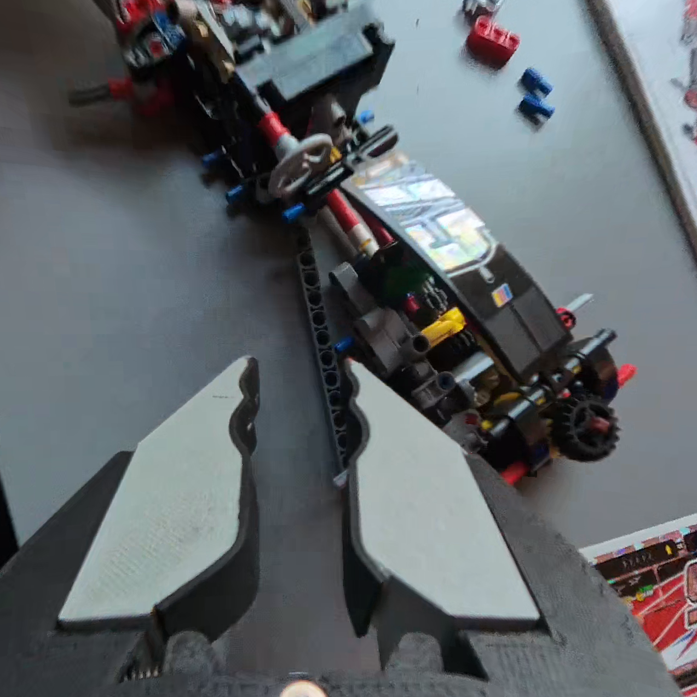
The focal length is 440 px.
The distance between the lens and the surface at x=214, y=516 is 7.3 cm.
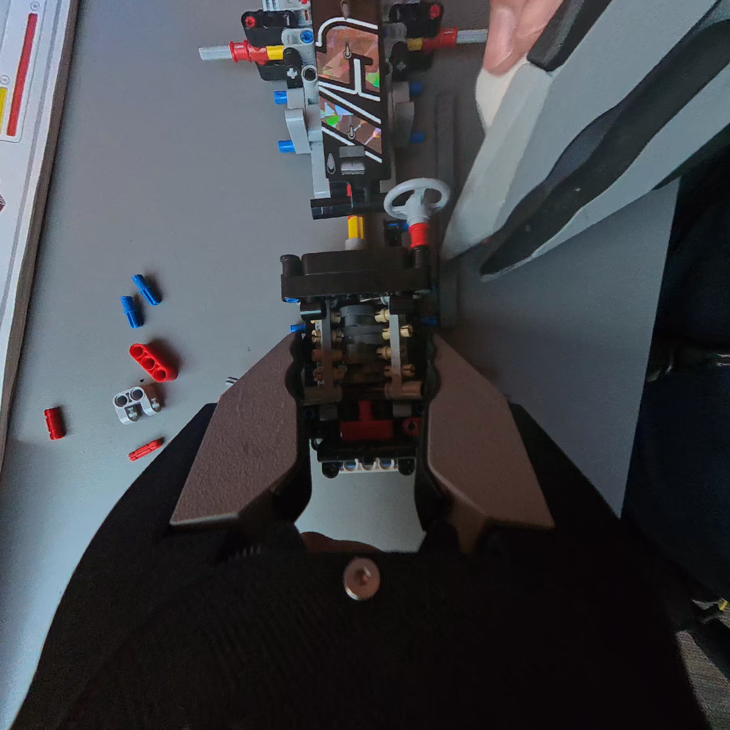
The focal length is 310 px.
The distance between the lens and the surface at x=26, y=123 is 15.3 cm.
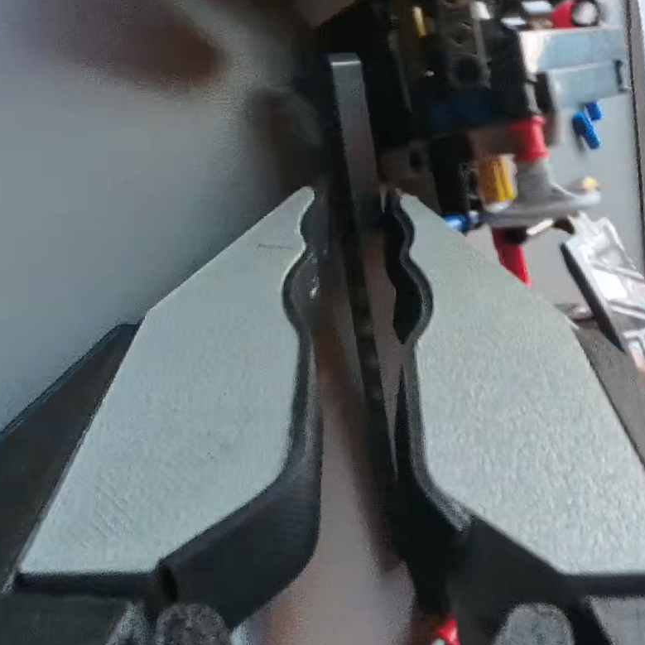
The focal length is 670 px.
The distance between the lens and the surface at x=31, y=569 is 6.8 cm.
